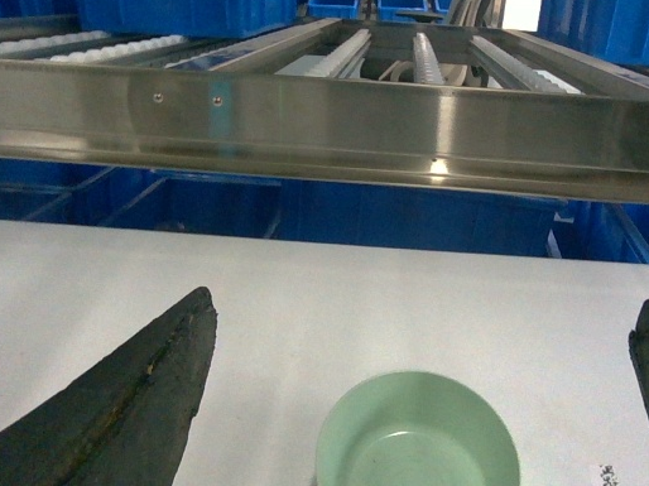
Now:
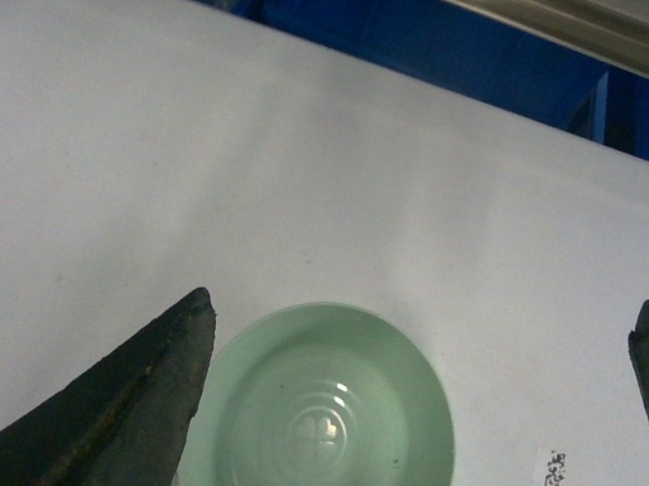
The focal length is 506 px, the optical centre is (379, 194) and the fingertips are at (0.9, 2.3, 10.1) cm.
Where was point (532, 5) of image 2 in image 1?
[477, 178]
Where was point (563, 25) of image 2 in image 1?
[501, 184]
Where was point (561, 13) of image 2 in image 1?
[499, 178]
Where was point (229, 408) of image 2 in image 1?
[338, 483]
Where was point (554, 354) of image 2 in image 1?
[573, 398]
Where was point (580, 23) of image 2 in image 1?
[513, 181]
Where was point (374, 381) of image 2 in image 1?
[443, 442]
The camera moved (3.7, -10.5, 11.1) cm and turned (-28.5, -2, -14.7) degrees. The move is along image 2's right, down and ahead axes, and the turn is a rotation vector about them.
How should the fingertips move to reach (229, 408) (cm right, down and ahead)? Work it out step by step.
Same point in image 1: (338, 483)
Lens distortion: small
With the camera's turn undone = (338, 483) rotated by (28.5, 2, 14.7) degrees = (327, 192)
Shift in y = 192 − 408 = -216 px
Pixels from centre = 192 − 194 = -2 px
Depth = (focal length × move down − pixels from centre × move ahead) ÷ shift = (506 × (-10.5) − (-2) × 11.1) ÷ (-216) = (-5313 − (-22.2)) ÷ (-216) = -5290.8 ÷ (-216) = 24.5 cm
Right of the camera = (x − centre x) × depth ÷ focal length = (229 − 379) × 24.5 ÷ 506 = -7.3 cm
Down from the camera = (y − centre y) × depth ÷ focal length = (408 − 194) × 24.5 ÷ 506 = 10.4 cm
From the fingertips = (right, down, depth) − fingertips = (-7.3, 10.4, 24.5) − (0.9, 2.3, 10.1) = (-8.2, 8.1, 14.4) cm
Would closing now pinch that exact spot? no
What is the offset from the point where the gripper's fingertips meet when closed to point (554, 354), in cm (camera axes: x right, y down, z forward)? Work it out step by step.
Same point in image 1: (573, 398)
Lens distortion: small
With the camera's turn undone = (573, 398) rotated by (28.5, 2, 14.7) degrees = (553, 180)
Shift in y = 180 − 354 = -174 px
Pixels from centre = 180 − 194 = -14 px
Depth = (focal length × move down − pixels from centre × move ahead) ÷ shift = (506 × (-10.5) − (-14) × 11.1) ÷ (-174) = (-5313 − (-155.4)) ÷ (-174) = -5157.6 ÷ (-174) = 29.6 cm
Right of the camera = (x − centre x) × depth ÷ focal length = (554 − 379) × 29.6 ÷ 506 = 10.2 cm
Down from the camera = (y − centre y) × depth ÷ focal length = (354 − 194) × 29.6 ÷ 506 = 9.4 cm
From the fingertips = (right, down, depth) − fingertips = (10.2, 9.4, 29.6) − (0.9, 2.3, 10.1) = (9.3, 7.1, 19.5) cm
Would closing now pinch that exact spot? no
